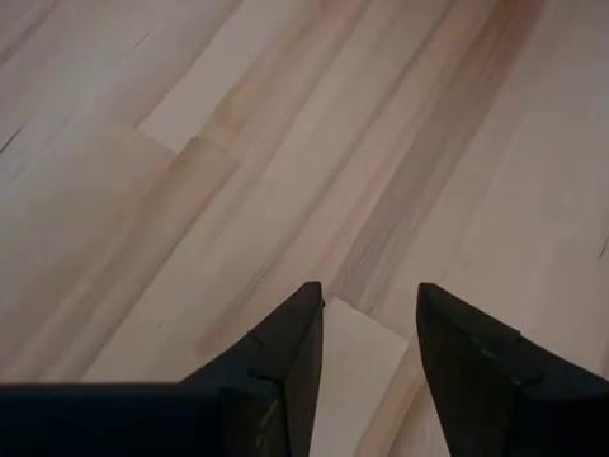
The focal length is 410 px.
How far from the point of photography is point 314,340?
0.272ft

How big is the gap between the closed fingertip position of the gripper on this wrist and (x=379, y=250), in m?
0.091

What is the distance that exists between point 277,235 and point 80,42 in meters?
0.135

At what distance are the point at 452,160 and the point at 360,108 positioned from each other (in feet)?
0.182

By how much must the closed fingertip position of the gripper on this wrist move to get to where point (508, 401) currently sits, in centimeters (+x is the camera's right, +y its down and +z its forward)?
(1.1, 0.7, -4.8)

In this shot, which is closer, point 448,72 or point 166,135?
point 166,135

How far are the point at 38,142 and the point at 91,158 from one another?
0.024 m

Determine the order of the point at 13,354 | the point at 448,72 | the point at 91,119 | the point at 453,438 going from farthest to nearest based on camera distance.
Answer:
the point at 448,72 → the point at 91,119 → the point at 13,354 → the point at 453,438

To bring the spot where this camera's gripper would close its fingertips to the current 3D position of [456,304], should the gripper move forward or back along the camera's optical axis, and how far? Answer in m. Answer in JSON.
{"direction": "back", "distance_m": 0.018}

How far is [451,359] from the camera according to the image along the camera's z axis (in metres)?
0.082

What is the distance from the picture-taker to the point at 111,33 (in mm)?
212

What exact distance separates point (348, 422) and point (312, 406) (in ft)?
0.338

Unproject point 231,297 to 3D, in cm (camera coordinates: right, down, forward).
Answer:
(-3.2, 3.1, 18.6)

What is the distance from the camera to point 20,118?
0.198 m

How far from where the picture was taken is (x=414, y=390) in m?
0.182

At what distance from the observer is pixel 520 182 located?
0.695ft

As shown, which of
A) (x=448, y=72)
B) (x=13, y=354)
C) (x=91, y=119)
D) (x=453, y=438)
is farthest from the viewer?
(x=448, y=72)

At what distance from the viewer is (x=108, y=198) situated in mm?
192

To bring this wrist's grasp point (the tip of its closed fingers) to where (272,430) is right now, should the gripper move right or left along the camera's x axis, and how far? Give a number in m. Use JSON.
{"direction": "left", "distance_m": 0.024}

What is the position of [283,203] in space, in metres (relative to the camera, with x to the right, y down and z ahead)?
(-0.009, -0.012, 0.198)

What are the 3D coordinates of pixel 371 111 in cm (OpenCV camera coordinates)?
(3.5, -6.2, 21.4)

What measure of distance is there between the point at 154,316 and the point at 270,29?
156mm

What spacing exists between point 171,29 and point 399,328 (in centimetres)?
18.7

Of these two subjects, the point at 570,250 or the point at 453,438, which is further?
the point at 570,250

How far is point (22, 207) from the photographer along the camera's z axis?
0.618 feet

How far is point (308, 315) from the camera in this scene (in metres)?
0.084
